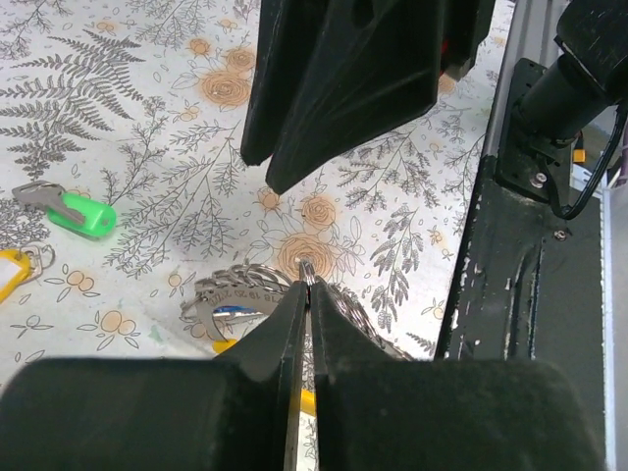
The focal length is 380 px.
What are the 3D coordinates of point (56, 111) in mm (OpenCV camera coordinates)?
(-194, -97, 282)

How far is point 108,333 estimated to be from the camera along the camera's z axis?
22.1 cm

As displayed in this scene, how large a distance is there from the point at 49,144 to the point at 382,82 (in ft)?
0.810

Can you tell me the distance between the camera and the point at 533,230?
326 mm

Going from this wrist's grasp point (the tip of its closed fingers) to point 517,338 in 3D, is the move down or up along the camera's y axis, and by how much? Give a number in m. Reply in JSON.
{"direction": "down", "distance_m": 0.053}

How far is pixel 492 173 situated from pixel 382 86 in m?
0.241

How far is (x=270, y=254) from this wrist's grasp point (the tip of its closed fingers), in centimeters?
12.1

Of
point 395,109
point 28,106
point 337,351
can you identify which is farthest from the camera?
point 28,106

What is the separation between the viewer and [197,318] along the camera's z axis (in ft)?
0.776

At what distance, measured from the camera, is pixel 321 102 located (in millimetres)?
136

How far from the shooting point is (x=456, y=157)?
1.152 ft

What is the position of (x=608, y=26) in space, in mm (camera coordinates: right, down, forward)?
(213, -156, 276)

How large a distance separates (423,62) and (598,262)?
28.3 cm

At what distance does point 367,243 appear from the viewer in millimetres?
288

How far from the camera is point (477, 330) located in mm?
273

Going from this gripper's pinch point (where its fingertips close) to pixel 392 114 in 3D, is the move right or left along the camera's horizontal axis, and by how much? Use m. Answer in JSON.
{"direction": "right", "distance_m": 0.036}

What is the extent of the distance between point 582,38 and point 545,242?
0.161m

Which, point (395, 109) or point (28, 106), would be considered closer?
point (395, 109)

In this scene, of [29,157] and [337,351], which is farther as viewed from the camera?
[29,157]

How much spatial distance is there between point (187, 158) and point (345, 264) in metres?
0.143

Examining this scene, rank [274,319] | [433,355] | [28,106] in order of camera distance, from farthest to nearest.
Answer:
[28,106] > [433,355] > [274,319]

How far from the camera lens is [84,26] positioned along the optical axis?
0.327 meters

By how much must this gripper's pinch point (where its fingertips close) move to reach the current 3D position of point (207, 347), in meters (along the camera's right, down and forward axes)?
(-0.062, 0.046, 0.081)

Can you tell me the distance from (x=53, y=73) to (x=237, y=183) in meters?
0.174

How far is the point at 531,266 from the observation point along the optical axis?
12.14 inches

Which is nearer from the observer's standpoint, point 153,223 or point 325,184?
point 153,223

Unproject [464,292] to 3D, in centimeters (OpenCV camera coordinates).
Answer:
(11.1, 3.9, 28.5)
